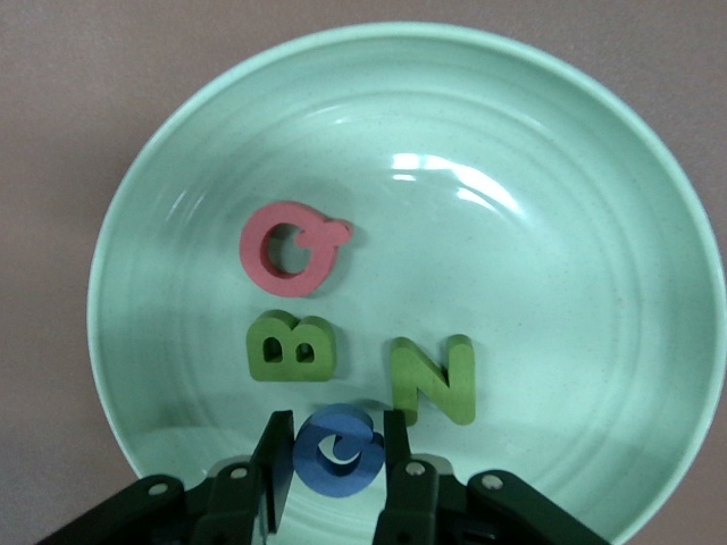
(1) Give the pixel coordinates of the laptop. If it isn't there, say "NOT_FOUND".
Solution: NOT_FOUND
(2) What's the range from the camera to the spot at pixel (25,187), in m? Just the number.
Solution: 0.159
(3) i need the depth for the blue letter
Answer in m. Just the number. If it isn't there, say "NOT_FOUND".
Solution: 0.156
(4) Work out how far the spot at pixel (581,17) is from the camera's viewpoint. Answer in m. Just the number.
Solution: 0.132
